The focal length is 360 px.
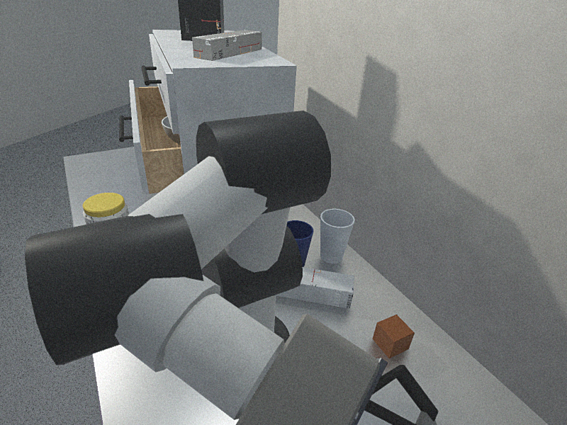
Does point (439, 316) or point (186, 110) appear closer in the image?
point (186, 110)

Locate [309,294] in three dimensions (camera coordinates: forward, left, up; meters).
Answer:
(0.681, -0.049, -0.154)

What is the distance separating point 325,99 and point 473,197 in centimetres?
57.5

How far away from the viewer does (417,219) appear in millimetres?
943

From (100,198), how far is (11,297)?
5.017 ft

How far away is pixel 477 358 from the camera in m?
0.879

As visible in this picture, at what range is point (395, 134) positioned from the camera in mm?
941

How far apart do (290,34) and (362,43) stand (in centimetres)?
37.6

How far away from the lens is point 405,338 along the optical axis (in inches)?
23.01

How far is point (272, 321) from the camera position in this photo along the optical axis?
0.528m

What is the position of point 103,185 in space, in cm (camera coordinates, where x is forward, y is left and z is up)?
(102.4, 50.8, 7.7)

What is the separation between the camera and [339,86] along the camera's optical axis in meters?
1.091

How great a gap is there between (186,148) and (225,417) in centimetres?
47.2

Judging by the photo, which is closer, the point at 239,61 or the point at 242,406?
the point at 242,406

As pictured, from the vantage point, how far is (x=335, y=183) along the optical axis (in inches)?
48.27

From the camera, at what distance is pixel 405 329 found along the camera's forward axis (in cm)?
59.4

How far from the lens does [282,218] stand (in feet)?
1.306

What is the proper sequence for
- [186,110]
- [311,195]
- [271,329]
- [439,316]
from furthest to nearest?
[439,316]
[186,110]
[271,329]
[311,195]

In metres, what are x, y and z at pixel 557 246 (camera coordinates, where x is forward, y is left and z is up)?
(0.663, -0.502, -0.062)

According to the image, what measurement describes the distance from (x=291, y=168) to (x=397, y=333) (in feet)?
1.260

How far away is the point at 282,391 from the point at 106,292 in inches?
5.37

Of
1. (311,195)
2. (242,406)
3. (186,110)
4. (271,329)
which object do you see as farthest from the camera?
(186,110)
